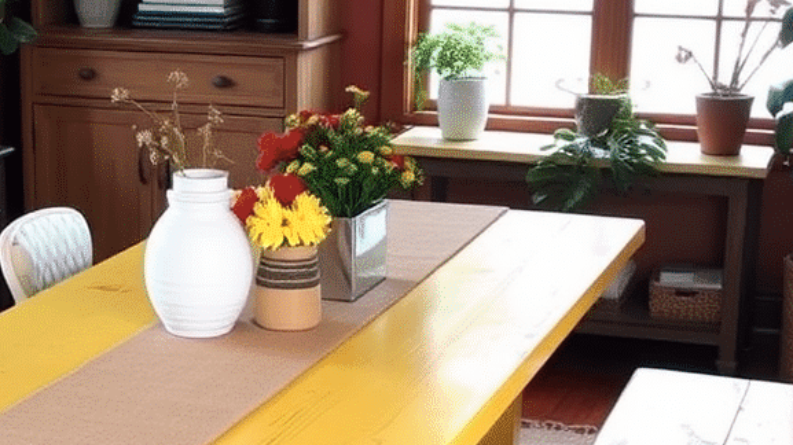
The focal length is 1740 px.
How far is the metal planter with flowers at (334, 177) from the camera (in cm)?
309.6
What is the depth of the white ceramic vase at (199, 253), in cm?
287.3
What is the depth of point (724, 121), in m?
5.266
